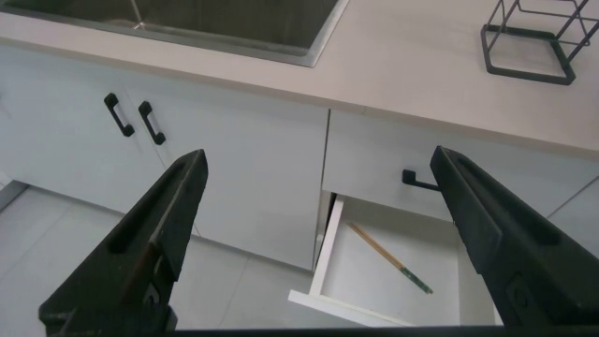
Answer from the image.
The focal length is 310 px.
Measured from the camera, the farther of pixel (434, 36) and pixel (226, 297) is pixel (226, 297).
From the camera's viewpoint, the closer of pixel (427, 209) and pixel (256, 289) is pixel (427, 209).
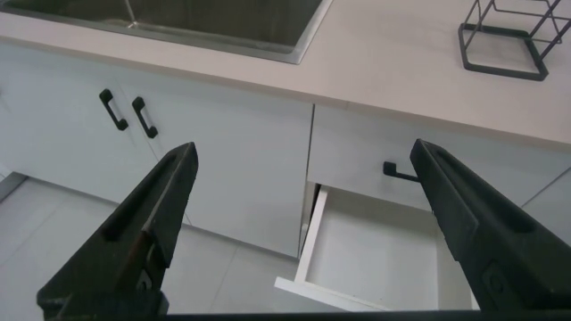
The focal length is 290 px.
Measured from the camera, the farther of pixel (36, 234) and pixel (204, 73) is pixel (36, 234).
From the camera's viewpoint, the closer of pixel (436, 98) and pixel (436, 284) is pixel (436, 98).
